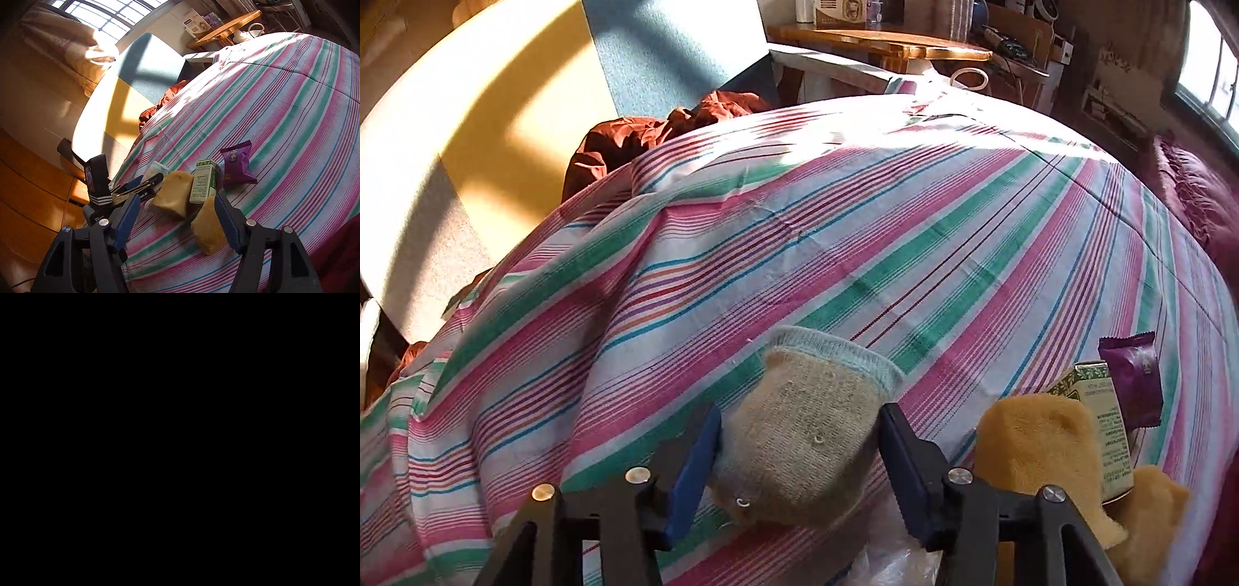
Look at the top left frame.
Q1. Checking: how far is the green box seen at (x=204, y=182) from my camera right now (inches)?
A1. 8.1

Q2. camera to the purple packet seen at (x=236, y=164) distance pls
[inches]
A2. 7.0

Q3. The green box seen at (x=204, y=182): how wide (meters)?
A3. 0.040

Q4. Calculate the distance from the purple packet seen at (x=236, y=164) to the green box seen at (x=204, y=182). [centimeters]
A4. 5.6

